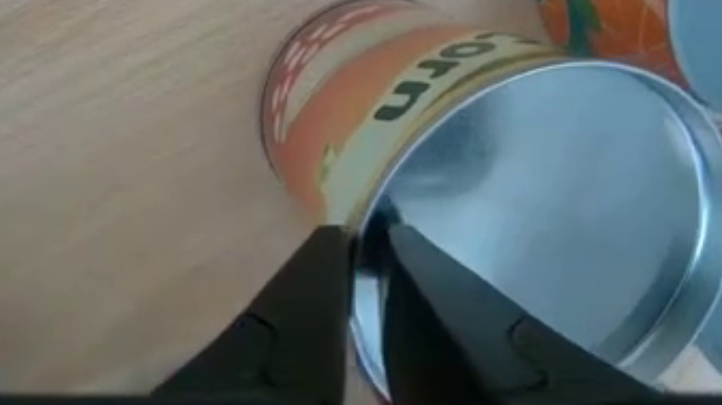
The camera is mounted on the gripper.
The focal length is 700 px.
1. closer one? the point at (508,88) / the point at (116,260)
The point at (508,88)
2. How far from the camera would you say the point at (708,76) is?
167 mm
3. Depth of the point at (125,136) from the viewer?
182 mm
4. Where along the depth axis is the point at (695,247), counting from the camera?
124 mm
